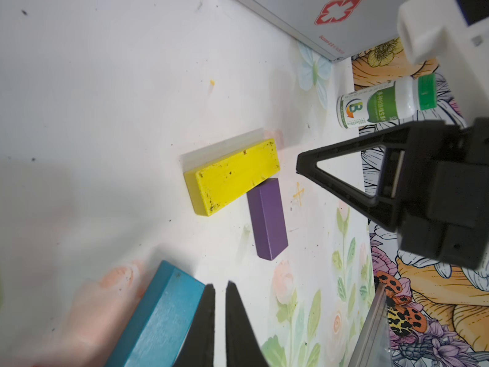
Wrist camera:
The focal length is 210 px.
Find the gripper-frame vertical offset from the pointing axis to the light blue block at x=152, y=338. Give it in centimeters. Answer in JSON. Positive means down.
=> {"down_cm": 2.8}
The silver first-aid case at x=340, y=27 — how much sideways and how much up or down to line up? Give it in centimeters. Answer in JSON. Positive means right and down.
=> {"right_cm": 13.1, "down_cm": -12.5}
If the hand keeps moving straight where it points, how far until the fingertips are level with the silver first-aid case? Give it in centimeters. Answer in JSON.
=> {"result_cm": 21.2}
